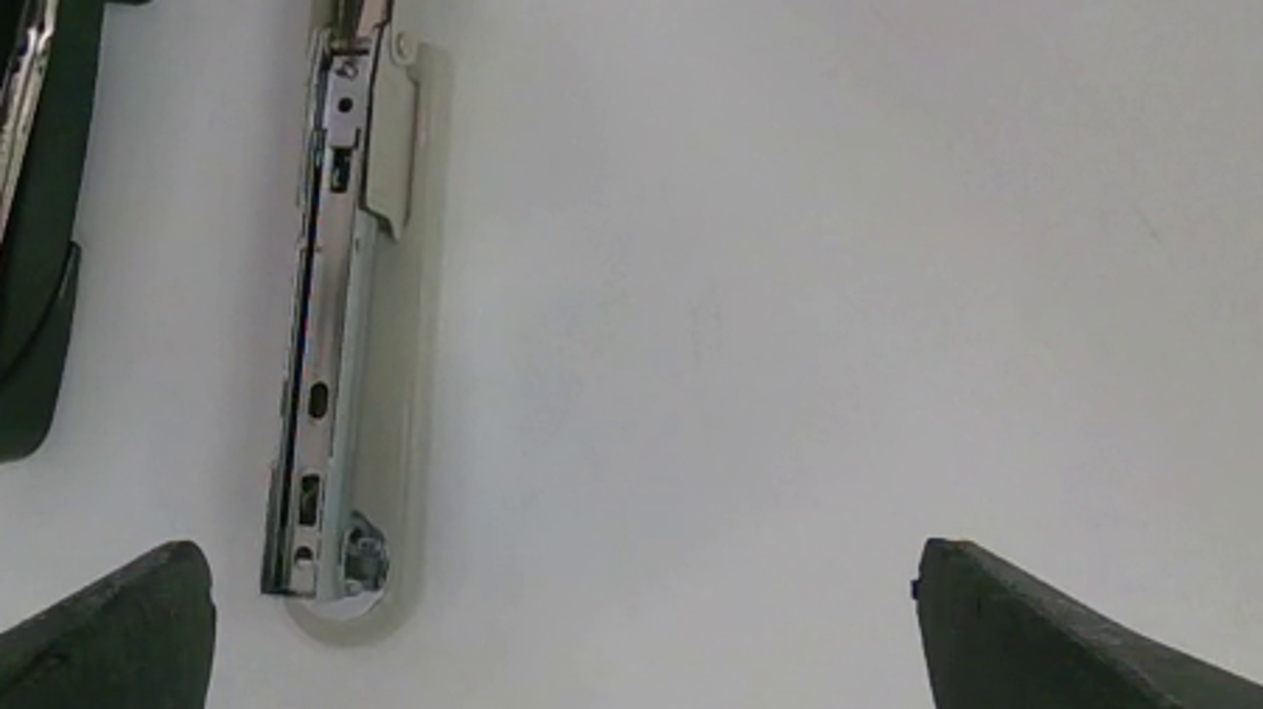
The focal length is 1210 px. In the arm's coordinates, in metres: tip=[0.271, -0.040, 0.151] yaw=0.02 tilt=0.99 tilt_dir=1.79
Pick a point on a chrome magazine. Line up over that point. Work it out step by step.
Chrome magazine: at (340, 281)
Going straight down, the gripper lands at: (745, 546)
Offset right in the image ≈ -0.091 m
Offset up in the image ≈ 0.063 m
Image right, in the arm's axes = (cos(yaw), sin(yaw)) = (cos(0.02), sin(0.02)) = (1.000, 0.020)
Image up, in the arm's axes = (-sin(yaw), cos(yaw)) = (-0.020, 1.000)
Move = offset right * image right + offset up * image up = -0.091 * (1.000, 0.020) + 0.063 * (-0.020, 1.000) = (-0.092, 0.061) m
Target = tip + move = (0.271, -0.040) + (-0.092, 0.061) = (0.179, 0.021) m
Length of the move = sqrt((-0.092)^2 + 0.061^2) = 0.110 m
Lined up before moving (within 0.02 m)? 0.110 >= 0.02, so no
